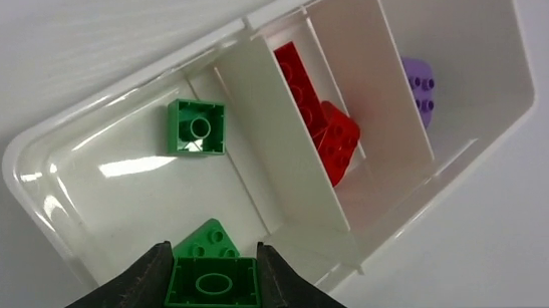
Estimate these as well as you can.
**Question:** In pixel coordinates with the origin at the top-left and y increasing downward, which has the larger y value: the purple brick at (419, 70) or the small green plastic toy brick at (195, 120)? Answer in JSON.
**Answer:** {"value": "the small green plastic toy brick"}

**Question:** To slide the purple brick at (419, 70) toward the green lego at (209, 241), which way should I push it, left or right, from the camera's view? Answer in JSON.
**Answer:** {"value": "left"}

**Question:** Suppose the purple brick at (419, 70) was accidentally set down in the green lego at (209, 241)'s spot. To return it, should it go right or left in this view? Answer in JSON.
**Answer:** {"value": "right"}

